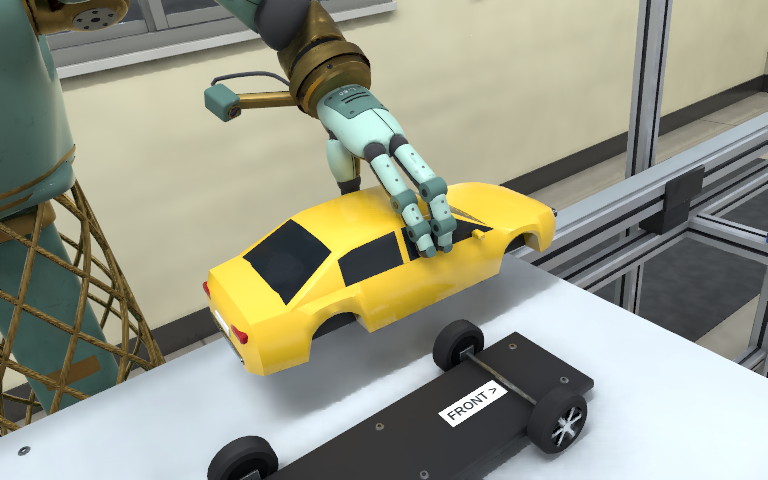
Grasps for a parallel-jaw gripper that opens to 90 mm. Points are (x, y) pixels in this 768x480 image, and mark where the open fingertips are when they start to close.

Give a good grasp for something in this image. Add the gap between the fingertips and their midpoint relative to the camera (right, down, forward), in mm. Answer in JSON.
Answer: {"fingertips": [[445, 375], [486, 327]], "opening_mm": 56, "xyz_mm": [56, 75, 375]}

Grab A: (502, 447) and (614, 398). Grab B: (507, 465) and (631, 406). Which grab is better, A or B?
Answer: A

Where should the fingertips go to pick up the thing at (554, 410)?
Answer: [[533, 401], [582, 438]]

